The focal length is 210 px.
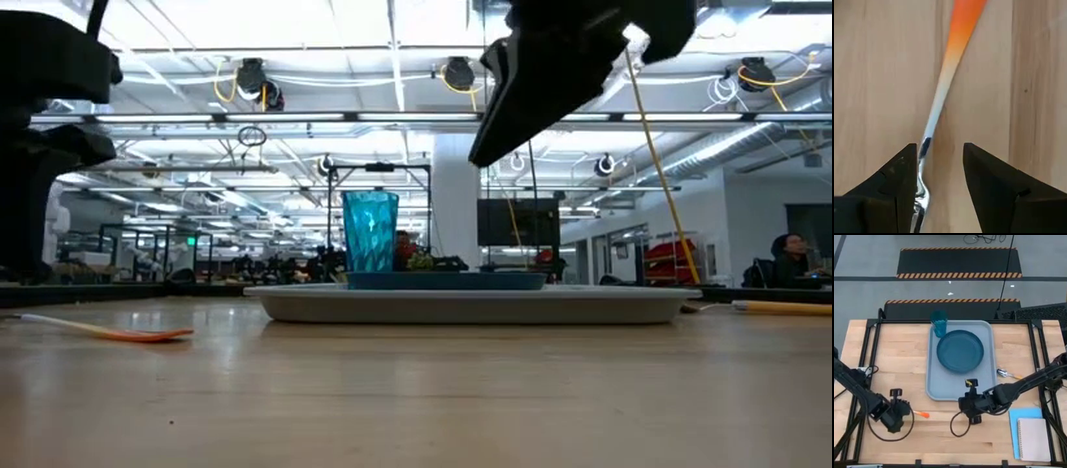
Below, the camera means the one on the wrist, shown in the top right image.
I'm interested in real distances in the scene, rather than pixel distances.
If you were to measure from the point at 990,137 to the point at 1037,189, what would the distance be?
8.2cm

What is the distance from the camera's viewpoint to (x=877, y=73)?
0.142 metres

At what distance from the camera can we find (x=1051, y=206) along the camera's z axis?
47 mm

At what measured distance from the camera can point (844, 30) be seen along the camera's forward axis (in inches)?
5.54

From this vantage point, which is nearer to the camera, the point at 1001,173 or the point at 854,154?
the point at 1001,173

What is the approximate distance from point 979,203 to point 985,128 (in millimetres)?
66

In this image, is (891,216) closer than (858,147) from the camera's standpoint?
Yes

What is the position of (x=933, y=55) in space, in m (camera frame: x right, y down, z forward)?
(-0.012, -0.042, 0.143)

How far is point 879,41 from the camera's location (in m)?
0.142

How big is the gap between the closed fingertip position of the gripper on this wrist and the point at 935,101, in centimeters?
4.6

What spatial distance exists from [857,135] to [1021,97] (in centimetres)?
11.5

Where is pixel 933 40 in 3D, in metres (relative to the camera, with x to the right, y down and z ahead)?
(-0.012, -0.052, 0.143)

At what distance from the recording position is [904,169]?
7.5cm

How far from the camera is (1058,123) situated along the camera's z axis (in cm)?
14.7

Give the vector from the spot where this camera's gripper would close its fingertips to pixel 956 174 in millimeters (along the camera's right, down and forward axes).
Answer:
(10, 19, 35)

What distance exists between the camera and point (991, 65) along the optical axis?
14.5 cm

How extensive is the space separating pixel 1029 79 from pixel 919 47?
76 mm

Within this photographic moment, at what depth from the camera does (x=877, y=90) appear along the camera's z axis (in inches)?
5.58

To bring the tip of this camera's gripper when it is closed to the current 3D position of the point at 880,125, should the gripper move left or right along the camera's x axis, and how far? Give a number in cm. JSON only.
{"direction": "left", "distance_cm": 4.3}

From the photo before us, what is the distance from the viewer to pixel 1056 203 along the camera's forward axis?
46mm

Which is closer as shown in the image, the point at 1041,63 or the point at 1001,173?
the point at 1001,173

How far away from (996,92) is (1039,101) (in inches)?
1.11

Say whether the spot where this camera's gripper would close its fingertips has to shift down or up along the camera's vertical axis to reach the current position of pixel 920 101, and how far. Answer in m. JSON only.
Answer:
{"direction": "up", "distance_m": 0.030}

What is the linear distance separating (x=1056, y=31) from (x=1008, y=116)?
0.204 ft

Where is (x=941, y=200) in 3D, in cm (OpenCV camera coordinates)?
(-0.6, 5.8, 14.4)
